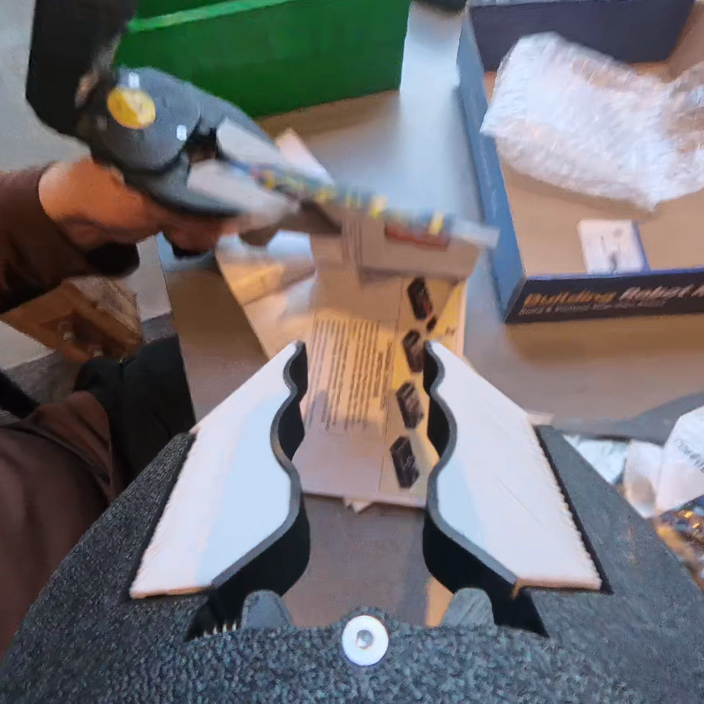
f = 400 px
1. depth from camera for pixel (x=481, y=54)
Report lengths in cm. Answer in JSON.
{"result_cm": 43.7}
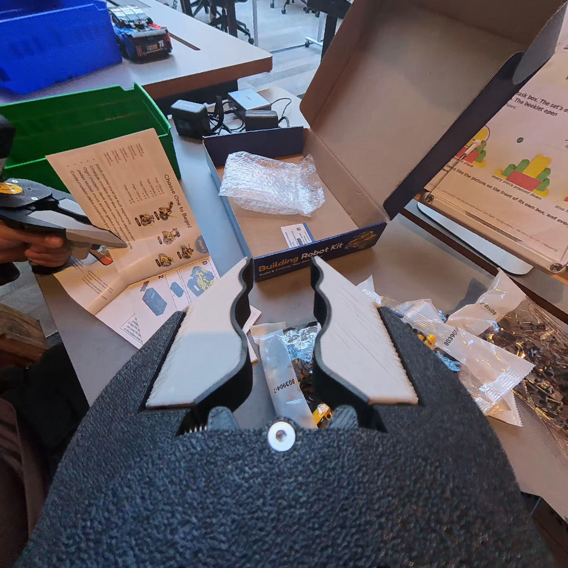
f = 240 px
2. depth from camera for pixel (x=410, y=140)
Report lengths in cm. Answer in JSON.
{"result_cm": 36.1}
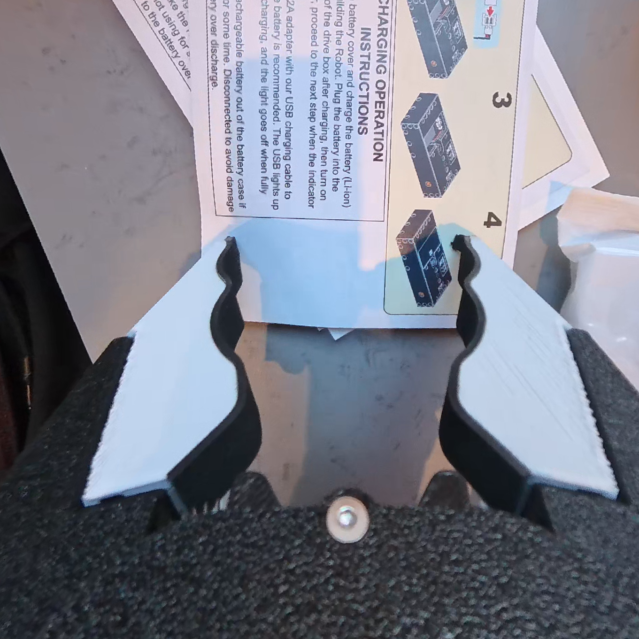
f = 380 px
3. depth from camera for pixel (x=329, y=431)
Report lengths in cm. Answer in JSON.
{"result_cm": 17.0}
